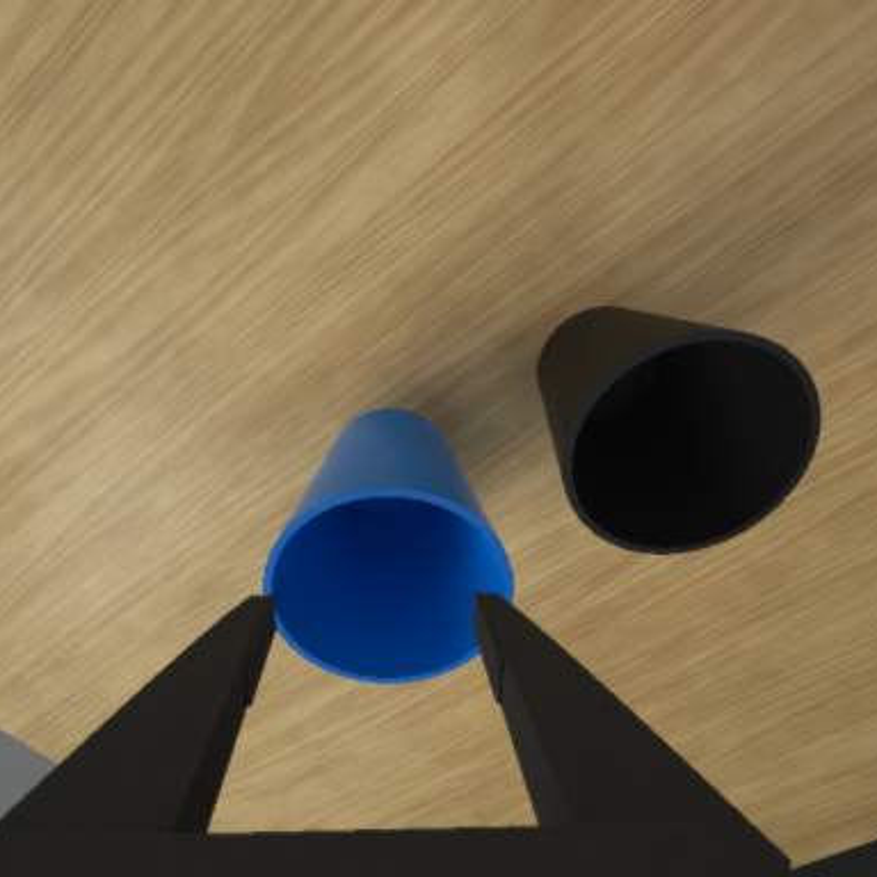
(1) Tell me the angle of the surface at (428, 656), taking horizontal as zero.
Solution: 82°.
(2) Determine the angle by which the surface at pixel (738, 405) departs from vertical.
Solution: 8°.
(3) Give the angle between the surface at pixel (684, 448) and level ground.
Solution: 82°.
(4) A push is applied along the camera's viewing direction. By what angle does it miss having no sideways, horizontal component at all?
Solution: 26°.
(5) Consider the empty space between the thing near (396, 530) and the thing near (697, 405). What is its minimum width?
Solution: 1 inch.
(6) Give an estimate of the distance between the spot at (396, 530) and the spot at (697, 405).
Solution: 6 inches.
